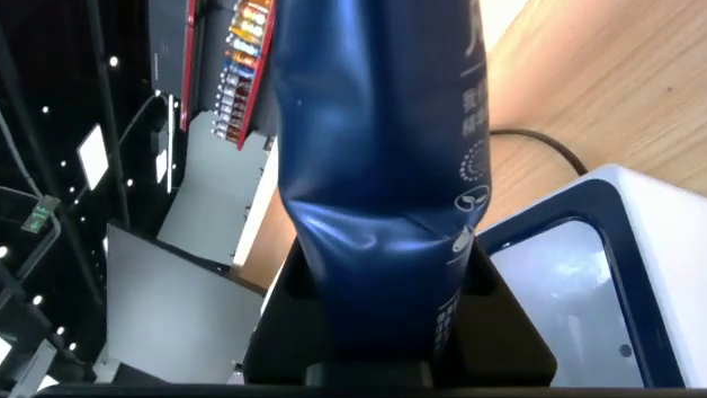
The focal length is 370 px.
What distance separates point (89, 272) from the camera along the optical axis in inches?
156.15

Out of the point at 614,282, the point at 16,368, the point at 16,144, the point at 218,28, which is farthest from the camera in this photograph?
the point at 16,368

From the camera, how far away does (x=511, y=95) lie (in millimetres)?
339

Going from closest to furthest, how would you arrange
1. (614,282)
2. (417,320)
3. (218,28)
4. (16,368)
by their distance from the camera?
(417,320) → (614,282) → (218,28) → (16,368)

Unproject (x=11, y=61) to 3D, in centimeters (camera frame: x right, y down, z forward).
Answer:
(-241.7, -97.3, 260.4)

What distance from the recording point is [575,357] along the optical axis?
0.129 meters

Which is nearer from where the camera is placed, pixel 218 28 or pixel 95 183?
pixel 218 28

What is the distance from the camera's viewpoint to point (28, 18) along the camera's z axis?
2.625 metres

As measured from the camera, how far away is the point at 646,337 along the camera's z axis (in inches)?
4.33

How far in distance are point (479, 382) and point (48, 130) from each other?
3.959 m

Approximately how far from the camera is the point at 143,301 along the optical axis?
681 millimetres

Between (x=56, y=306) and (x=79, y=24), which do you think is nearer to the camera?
(x=79, y=24)

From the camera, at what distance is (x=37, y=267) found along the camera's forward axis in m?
3.309

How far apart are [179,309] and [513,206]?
64.5 cm

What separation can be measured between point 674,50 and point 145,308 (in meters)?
0.804

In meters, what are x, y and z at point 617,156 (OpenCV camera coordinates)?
(0.152, -0.025, 0.212)

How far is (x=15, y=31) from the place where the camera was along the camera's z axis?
101.14 inches

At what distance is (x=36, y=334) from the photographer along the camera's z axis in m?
3.488

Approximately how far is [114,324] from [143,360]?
0.141 m

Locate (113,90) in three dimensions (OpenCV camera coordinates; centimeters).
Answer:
(-232.8, -104.9, 356.2)

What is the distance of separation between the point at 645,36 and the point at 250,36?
6.091ft

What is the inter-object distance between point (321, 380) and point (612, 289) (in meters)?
0.109
